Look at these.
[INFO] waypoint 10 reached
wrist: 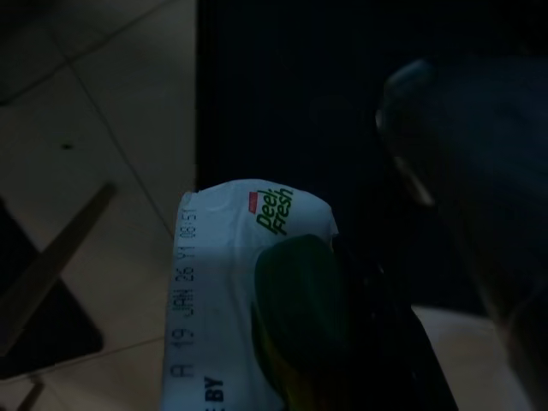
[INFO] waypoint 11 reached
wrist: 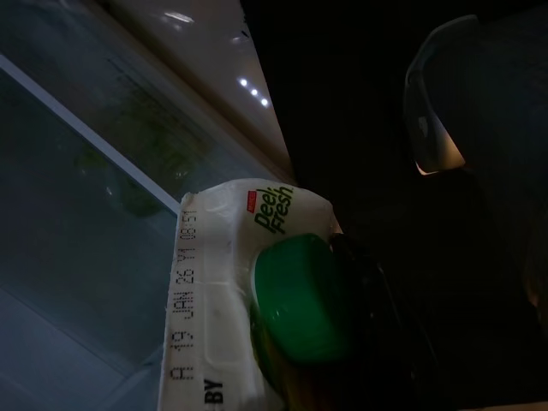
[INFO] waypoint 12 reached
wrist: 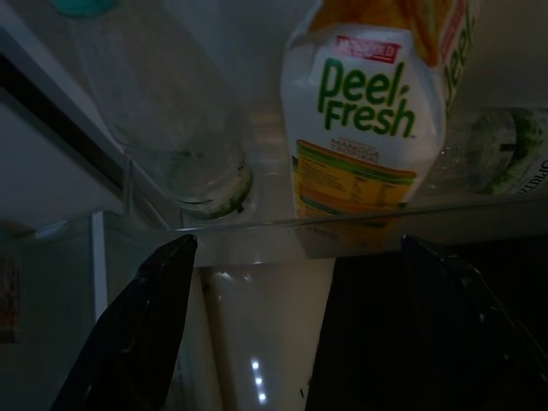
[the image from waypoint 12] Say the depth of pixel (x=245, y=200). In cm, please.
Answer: 24.1
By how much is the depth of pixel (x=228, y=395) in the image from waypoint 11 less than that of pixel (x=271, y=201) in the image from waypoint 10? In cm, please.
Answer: 5.3
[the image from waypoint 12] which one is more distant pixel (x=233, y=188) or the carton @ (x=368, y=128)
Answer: pixel (x=233, y=188)
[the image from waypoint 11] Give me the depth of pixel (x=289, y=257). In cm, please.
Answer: 7.5
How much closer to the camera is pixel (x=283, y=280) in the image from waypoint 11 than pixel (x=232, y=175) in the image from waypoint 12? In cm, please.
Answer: 13.6
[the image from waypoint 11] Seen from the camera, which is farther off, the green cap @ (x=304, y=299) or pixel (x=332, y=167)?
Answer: pixel (x=332, y=167)
